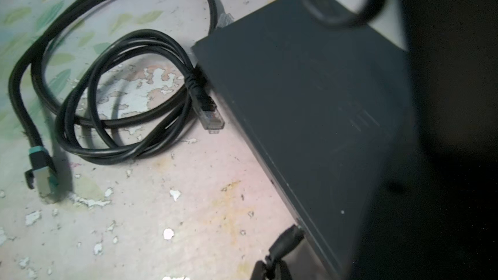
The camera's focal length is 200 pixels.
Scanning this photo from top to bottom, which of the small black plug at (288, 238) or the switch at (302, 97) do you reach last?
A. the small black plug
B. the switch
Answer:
A
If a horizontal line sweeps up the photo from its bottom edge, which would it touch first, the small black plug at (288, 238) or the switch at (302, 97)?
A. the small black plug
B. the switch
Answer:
A
